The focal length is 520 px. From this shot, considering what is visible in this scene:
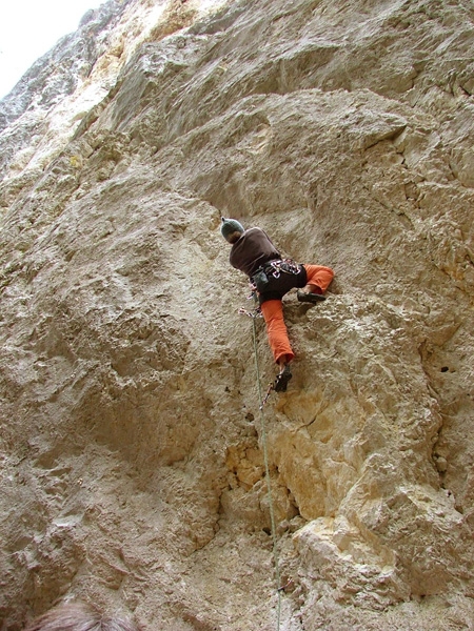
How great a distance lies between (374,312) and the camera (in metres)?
3.62

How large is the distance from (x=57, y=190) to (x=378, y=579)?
22.4ft

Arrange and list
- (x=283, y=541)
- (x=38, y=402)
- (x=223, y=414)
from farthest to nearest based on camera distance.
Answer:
1. (x=38, y=402)
2. (x=223, y=414)
3. (x=283, y=541)

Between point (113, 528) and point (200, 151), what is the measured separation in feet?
14.3

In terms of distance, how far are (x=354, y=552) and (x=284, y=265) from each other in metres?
2.09

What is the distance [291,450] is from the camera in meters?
3.51

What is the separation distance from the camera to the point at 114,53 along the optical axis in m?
12.6

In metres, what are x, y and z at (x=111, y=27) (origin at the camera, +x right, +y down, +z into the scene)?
(-3.54, -8.09, 14.53)

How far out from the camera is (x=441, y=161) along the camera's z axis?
4.02 m

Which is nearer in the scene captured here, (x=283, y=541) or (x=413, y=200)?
(x=283, y=541)

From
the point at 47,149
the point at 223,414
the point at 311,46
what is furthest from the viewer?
the point at 47,149

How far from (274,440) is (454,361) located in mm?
1315

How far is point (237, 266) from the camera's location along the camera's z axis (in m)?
4.39

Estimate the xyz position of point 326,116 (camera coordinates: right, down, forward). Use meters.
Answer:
(0.87, -1.96, 5.07)

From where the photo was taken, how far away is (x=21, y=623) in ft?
12.1

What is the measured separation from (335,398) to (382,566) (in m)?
1.05

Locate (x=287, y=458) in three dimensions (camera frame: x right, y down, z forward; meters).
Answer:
(0.34, 0.97, 3.51)

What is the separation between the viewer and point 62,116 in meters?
11.3

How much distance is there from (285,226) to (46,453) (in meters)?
2.90

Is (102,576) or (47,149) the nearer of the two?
(102,576)

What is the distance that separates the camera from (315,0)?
264 inches

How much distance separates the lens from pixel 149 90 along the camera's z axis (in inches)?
318

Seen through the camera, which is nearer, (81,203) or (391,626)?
(391,626)
